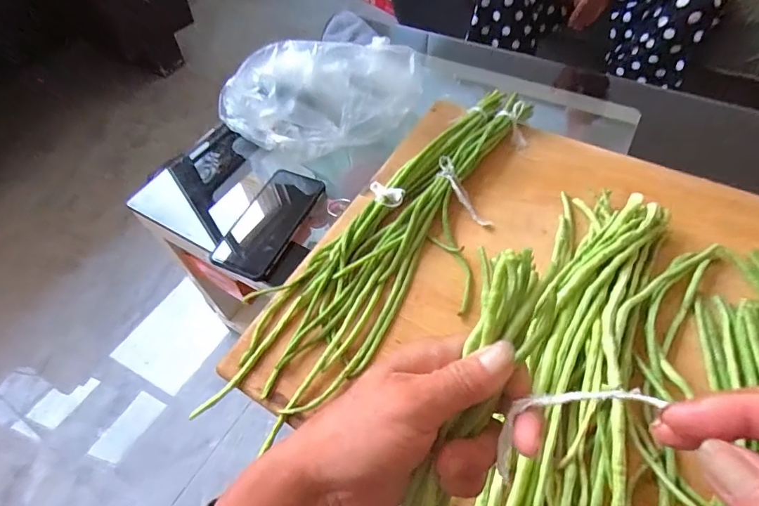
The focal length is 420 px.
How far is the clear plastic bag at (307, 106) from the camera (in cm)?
59.4
